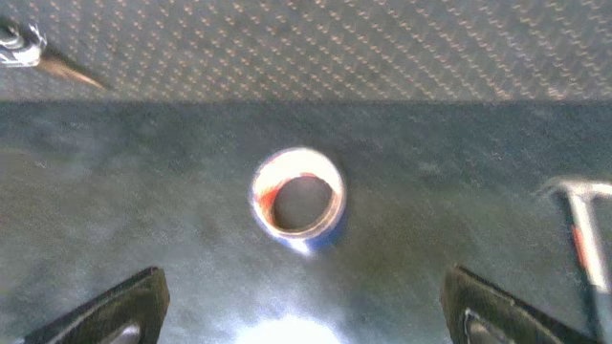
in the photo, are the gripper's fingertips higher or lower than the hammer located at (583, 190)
Lower
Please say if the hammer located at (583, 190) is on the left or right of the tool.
Right
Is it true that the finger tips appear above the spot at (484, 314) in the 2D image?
Yes
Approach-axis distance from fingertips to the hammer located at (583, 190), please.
17.5cm
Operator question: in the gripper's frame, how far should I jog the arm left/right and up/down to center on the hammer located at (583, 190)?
Right 25.2cm / down 7.4cm
